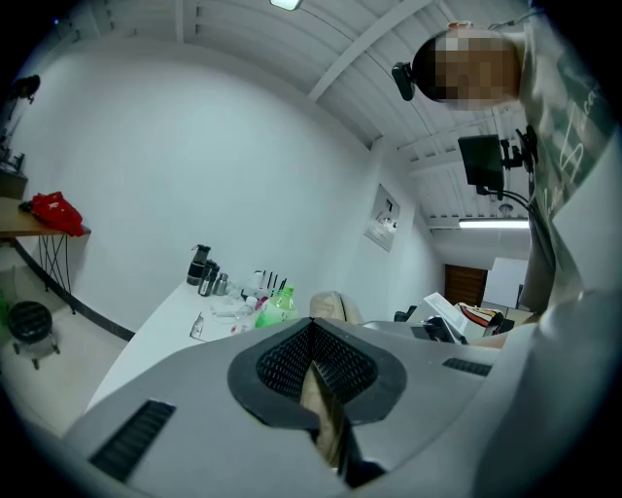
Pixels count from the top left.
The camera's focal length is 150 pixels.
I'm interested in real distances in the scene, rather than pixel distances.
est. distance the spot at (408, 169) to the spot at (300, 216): 171.3 cm
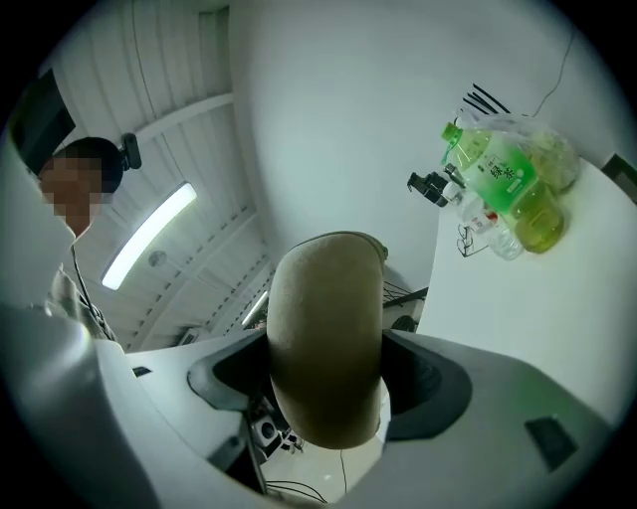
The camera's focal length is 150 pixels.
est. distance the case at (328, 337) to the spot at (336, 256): 4.9 cm
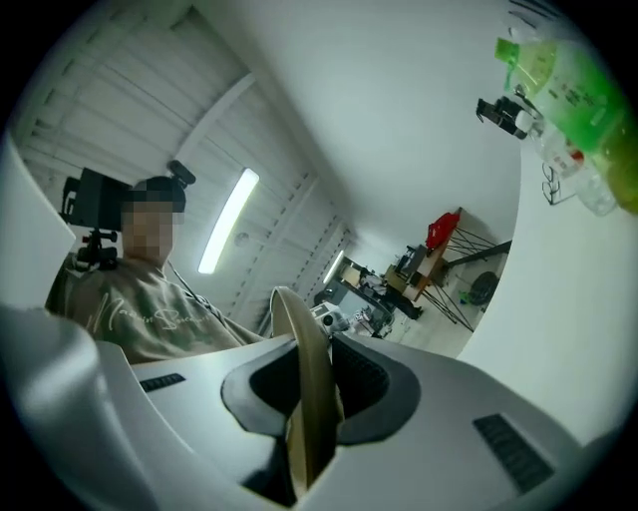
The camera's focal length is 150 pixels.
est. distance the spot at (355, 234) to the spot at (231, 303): 379.6 cm
